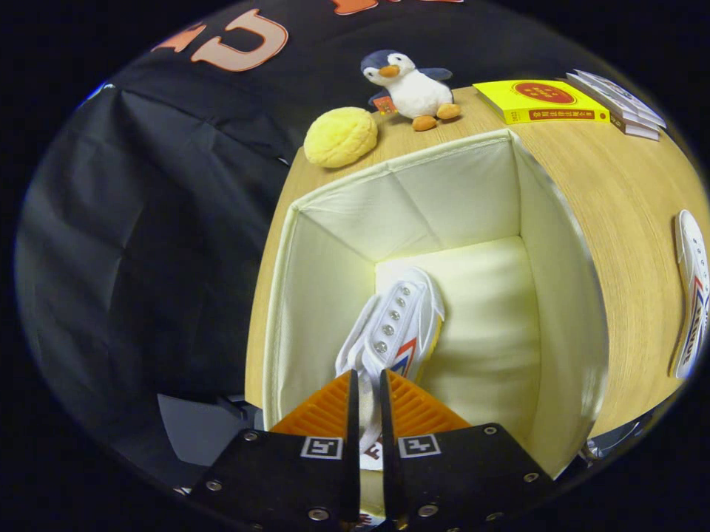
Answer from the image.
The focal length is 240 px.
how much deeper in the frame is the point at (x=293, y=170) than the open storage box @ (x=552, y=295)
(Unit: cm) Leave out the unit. 50.7
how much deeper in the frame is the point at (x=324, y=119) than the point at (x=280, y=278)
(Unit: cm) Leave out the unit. 21.2
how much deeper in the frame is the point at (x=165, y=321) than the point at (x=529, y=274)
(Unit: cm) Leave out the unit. 40.5
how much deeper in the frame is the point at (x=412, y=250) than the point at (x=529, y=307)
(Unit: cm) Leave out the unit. 8.1
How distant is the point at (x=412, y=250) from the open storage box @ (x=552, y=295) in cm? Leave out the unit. 17.1
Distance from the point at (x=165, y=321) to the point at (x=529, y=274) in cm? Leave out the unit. 94.2
